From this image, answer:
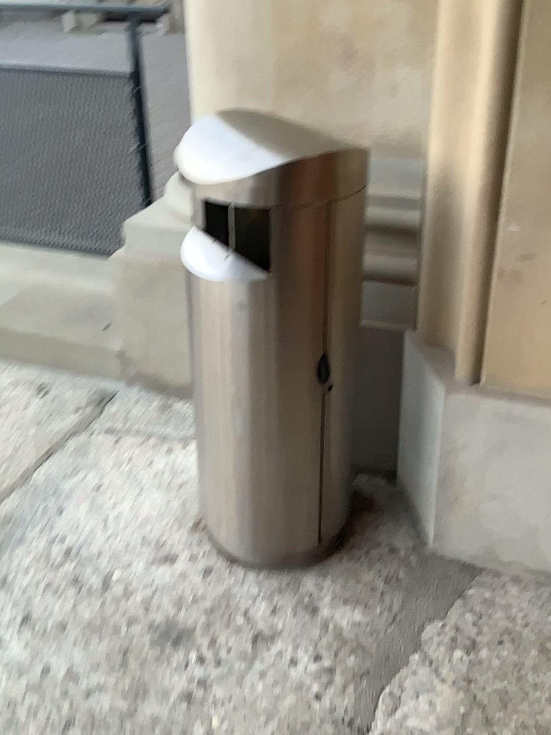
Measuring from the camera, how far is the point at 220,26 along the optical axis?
7.55ft

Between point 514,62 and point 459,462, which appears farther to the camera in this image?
point 459,462

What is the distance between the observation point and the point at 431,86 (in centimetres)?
184

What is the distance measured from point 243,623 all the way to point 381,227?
1.02 meters

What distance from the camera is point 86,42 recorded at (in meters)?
2.82

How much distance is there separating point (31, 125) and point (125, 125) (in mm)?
422

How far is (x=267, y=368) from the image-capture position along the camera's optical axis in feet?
5.80

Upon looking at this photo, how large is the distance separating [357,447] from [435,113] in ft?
3.03

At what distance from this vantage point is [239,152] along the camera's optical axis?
161 cm

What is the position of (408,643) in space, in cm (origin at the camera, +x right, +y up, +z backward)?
(29, -61, -187)

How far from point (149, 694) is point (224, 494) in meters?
0.47

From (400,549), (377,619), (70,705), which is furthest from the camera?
(400,549)

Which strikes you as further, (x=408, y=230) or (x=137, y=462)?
(x=137, y=462)

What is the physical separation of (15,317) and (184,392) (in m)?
0.73

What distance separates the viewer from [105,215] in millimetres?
3089

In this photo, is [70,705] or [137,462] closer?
[70,705]

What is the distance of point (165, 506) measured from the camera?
89.6 inches

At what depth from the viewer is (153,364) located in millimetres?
2769

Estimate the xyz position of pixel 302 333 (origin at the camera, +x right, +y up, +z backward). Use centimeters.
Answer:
(6, 7, -173)

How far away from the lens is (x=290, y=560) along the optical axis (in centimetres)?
207

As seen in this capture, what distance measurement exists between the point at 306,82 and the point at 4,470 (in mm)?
1379

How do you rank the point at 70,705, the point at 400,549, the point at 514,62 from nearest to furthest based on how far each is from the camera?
1. the point at 514,62
2. the point at 70,705
3. the point at 400,549

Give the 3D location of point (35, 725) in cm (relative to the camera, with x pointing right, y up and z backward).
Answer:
(-48, -72, -170)
